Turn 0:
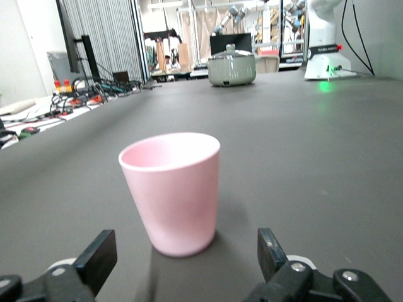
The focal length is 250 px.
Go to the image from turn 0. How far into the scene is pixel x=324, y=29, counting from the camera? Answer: Roughly 105.5 centimeters
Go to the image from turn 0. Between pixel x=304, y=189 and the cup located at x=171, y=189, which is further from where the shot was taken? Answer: Pixel x=304, y=189
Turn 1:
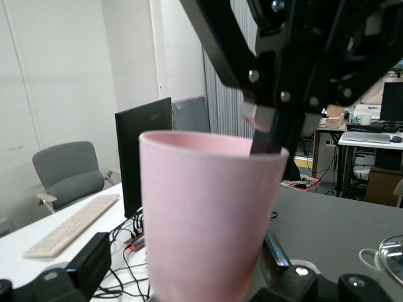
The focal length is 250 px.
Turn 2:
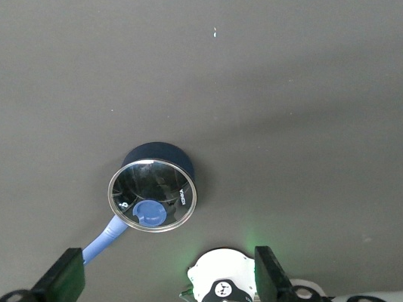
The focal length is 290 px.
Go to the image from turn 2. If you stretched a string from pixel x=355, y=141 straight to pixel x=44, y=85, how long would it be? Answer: Roughly 62.4 centimeters
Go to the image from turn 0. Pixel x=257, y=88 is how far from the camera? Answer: Roughly 105.7 centimeters
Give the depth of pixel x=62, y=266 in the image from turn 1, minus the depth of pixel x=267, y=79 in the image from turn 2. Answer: 23.2 centimeters
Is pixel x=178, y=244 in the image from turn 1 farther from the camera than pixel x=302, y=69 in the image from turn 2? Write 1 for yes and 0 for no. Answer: 0
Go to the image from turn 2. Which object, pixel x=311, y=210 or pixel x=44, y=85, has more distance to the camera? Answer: Pixel x=311, y=210
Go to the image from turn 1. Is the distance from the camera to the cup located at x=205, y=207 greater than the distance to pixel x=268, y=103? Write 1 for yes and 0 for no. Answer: 0
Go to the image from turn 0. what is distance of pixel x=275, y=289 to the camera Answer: Roughly 8.5 centimeters
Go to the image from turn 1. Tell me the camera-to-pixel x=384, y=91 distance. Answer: Roughly 212.3 centimeters
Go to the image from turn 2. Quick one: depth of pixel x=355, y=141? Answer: Roughly 61.1 centimeters
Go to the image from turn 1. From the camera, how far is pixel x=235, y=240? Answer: Roughly 11.3 centimeters
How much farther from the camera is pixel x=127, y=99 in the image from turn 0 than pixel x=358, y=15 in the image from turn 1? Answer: 102.2 centimeters
